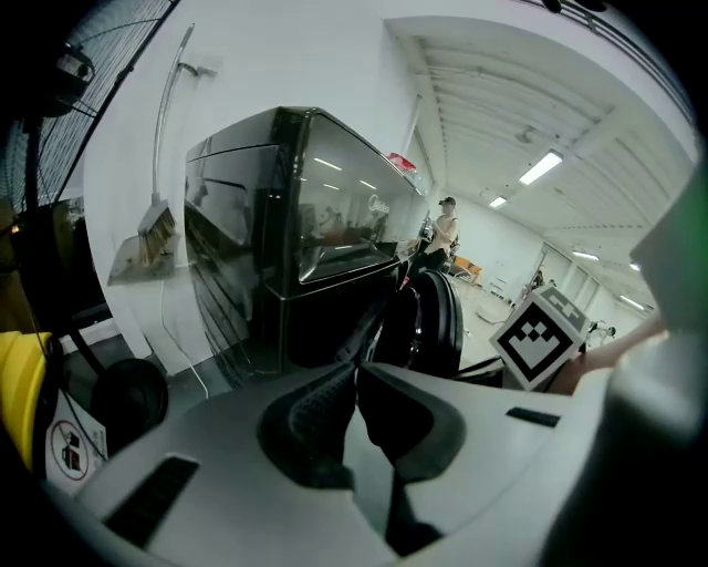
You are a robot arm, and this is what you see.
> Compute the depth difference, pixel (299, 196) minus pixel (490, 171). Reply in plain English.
That's about -2477 millimetres.
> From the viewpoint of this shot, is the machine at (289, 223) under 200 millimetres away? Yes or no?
yes
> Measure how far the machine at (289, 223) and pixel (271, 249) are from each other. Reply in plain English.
Roughly 27 millimetres in a straight line.
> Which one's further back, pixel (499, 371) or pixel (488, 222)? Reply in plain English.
Pixel (488, 222) is farther.
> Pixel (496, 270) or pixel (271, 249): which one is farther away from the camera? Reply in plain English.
Probably pixel (496, 270).
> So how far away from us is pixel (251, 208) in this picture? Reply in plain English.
115 millimetres, roughly.
